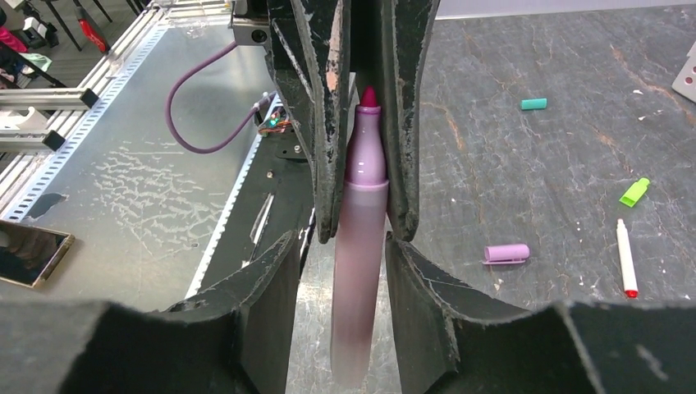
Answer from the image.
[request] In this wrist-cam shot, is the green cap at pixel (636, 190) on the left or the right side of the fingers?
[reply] Right
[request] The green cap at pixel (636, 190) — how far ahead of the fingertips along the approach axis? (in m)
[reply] 0.160 metres
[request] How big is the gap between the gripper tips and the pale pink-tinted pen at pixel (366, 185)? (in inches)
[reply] 2.2 inches
